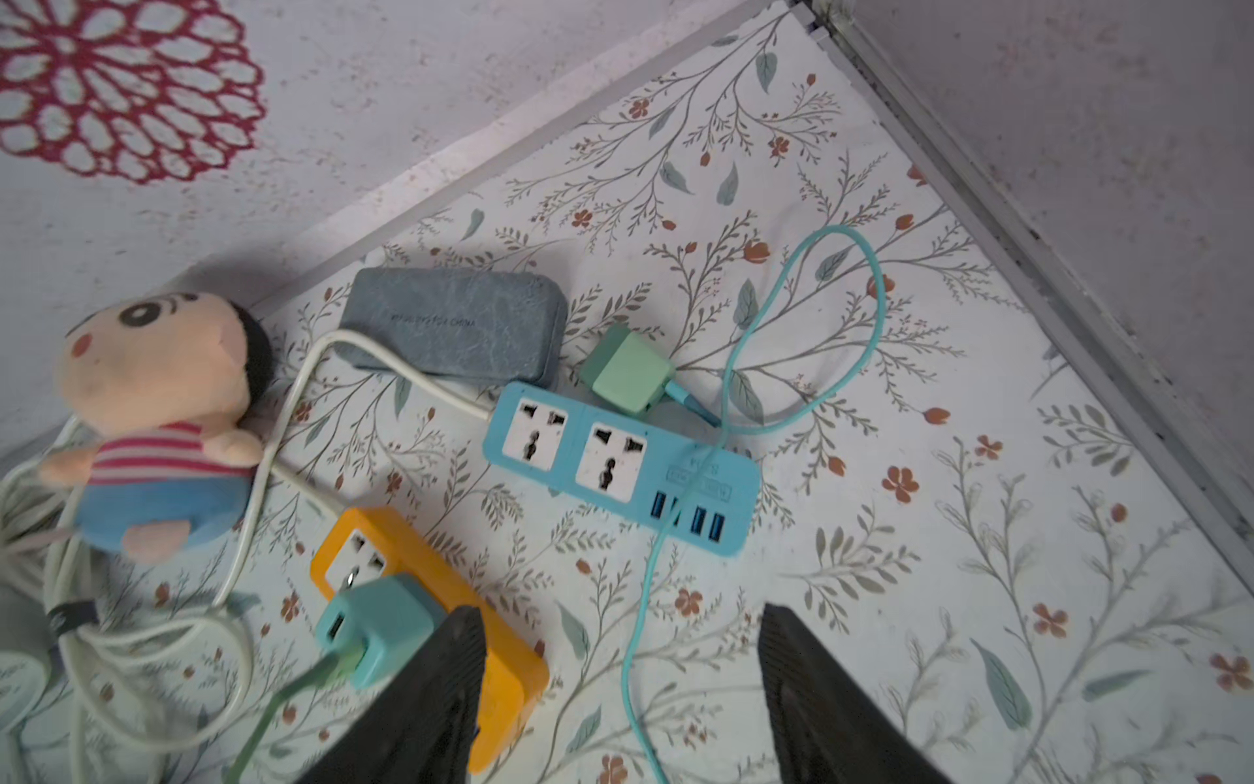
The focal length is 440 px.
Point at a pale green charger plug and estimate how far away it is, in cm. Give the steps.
Position in the image: (629, 374)
Edge pixels: (633, 416), (672, 365)
Apparent size = sqrt((672 - 633)^2 + (416 - 365)^2) = 64 px
Real size: about 3.6 cm
Depth = focal length * real size / apparent size = 440 * 3.6 / 64 = 24.8 cm
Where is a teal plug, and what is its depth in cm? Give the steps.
Position in the image: (385, 616)
Edge pixels: (350, 649), (418, 583)
Apparent size = sqrt((418 - 350)^2 + (649 - 583)^2) = 95 px
Real size: about 4.7 cm
Depth = focal length * real size / apparent size = 440 * 4.7 / 95 = 21.8 cm
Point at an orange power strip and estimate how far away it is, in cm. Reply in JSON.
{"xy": [516, 676], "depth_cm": 23.1}
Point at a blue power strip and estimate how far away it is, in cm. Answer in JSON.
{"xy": [598, 455], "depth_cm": 24.8}
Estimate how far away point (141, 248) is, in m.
0.35
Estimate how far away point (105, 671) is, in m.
0.31
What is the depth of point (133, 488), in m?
0.28
